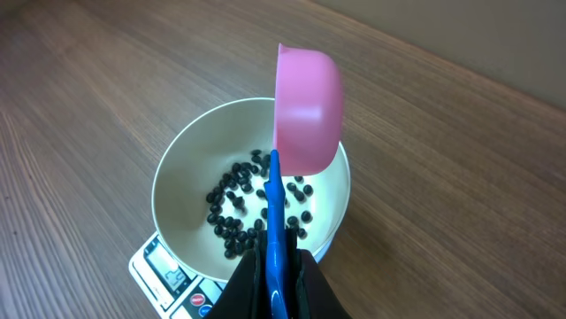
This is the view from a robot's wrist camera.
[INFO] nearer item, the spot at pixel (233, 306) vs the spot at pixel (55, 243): spot at pixel (233, 306)
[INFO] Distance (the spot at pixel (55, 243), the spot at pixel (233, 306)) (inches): 15.8
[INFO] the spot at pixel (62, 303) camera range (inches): 12.3
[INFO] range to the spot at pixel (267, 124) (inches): 11.6
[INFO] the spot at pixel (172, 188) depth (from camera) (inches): 10.4
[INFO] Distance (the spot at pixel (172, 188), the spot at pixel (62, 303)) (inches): 7.8
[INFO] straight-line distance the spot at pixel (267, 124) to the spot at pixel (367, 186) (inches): 5.3
